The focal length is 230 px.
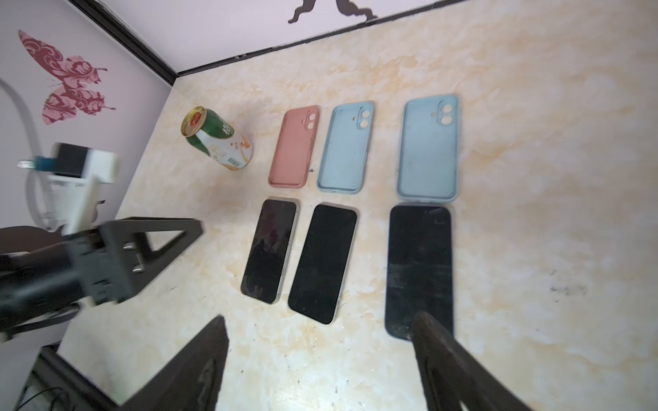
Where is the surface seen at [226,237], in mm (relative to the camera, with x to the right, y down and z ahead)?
(-171, 68, 419)

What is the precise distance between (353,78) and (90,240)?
0.42 metres

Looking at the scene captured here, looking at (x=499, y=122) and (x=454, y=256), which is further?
(x=499, y=122)

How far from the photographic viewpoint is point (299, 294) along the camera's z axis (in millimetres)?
322

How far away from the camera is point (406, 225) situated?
294 mm

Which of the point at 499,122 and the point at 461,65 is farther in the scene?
the point at 461,65

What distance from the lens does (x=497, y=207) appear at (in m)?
0.27

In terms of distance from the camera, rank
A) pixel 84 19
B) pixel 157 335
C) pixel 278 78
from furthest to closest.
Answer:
pixel 84 19 → pixel 278 78 → pixel 157 335

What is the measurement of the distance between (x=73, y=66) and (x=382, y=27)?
725 mm

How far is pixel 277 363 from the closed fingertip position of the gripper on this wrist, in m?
0.27

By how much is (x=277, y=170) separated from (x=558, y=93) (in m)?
0.40

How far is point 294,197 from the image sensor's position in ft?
1.27

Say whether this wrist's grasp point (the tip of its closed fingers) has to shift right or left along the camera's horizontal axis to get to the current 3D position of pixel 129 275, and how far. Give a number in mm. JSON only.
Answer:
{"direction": "left", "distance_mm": 171}

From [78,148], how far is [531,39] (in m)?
0.56

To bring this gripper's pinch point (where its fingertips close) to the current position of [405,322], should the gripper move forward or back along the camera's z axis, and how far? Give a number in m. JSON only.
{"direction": "forward", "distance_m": 0.165}

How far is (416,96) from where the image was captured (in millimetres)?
359

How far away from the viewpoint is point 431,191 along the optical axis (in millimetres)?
299

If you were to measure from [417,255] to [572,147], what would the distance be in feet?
0.67

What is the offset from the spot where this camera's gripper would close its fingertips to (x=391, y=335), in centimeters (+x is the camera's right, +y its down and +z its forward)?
(8.0, 9.6, 16.7)

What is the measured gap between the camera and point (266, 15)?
20.24 inches

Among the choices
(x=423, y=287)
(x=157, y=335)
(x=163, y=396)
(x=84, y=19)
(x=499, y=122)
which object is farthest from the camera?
(x=84, y=19)

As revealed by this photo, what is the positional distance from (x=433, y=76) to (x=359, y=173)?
0.601 ft

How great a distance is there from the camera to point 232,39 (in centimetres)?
58.4

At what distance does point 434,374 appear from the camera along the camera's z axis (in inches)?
3.23

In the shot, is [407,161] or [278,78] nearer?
[407,161]

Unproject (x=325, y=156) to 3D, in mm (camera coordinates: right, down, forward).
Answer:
(7, -66, 388)

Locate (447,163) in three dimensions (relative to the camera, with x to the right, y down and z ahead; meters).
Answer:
(0.167, -0.042, 0.303)
